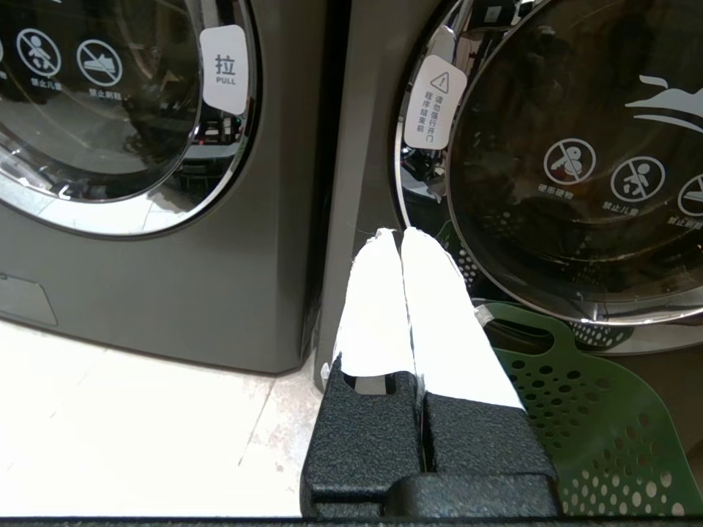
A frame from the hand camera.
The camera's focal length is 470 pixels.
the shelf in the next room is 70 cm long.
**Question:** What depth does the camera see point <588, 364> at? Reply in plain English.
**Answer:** Close to 64.8 cm.

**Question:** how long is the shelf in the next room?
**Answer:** the shelf in the next room is 70 cm long.

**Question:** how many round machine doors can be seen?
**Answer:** there are two round doors.

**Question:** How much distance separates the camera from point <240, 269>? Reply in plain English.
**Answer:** Its depth is about 74.5 cm.

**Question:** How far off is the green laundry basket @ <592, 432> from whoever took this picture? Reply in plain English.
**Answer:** Approximately 69.0 cm.

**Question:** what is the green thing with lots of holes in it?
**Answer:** a plastic basket

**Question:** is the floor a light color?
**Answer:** yes, it is

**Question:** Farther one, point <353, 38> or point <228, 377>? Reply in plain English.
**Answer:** I think point <228, 377>.

